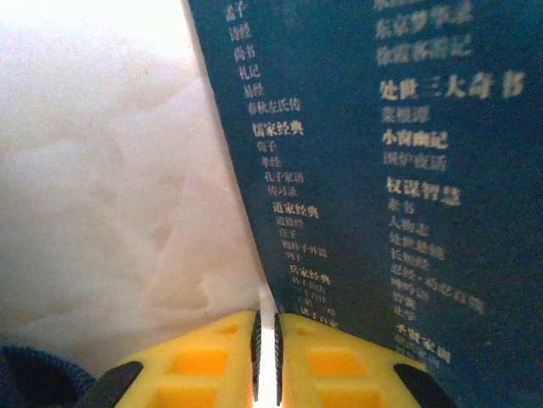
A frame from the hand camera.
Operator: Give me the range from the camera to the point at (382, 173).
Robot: Looks like 55 mm.
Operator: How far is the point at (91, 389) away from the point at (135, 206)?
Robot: It comes to 34 mm.
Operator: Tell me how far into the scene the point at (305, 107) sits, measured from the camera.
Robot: Somewhere near 58 mm.
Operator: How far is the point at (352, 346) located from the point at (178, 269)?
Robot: About 42 mm, straight-line.
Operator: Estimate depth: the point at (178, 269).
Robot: I'd estimate 78 mm.
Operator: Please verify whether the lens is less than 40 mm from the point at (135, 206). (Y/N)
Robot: N
